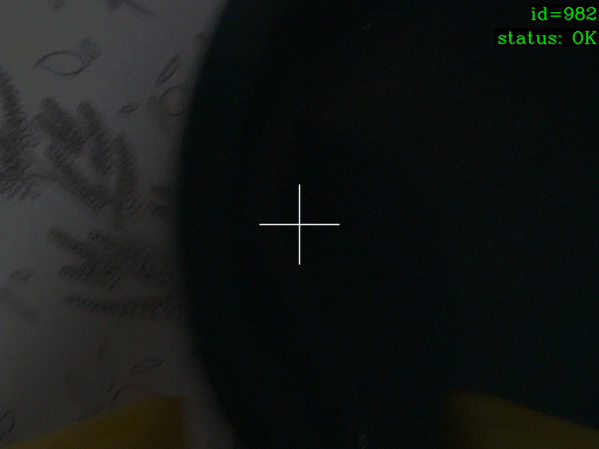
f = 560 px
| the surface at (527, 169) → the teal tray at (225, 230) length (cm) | 7.5 |
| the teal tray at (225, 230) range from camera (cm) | 12.2 |
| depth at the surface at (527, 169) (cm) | 13.7 |
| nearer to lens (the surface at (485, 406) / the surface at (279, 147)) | surface at (485, 406) |
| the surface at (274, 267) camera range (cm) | 12.6 |
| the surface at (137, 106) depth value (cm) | 11.8 |
